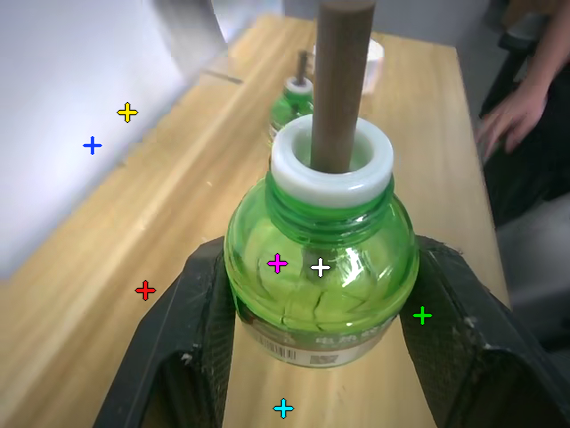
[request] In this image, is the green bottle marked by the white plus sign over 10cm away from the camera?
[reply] nope
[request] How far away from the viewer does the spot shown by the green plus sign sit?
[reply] About 7.5cm from the camera.
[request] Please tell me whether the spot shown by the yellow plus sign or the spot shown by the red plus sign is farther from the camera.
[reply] That's the spot shown by the yellow plus sign.
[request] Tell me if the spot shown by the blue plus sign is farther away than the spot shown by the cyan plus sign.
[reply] yep
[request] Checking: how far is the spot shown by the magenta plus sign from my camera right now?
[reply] The depth is 6.9cm.
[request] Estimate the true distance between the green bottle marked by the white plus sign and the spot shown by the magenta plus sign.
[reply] Roughly 0.8cm in a straight line.
